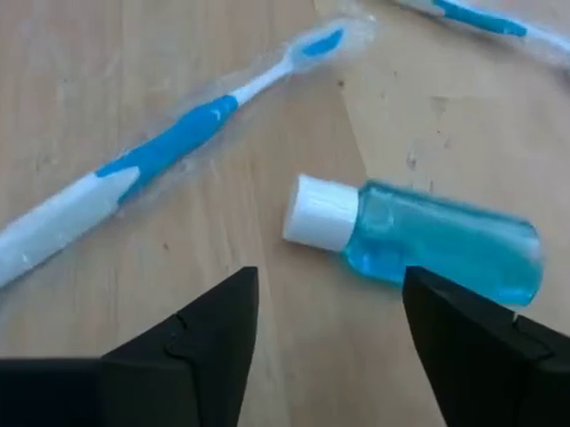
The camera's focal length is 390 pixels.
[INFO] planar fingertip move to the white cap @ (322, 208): Left: 0.1 inches / up: 0.6 inches
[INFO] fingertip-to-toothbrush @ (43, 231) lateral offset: Left: 3.2 inches
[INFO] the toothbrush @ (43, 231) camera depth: 4.2 inches
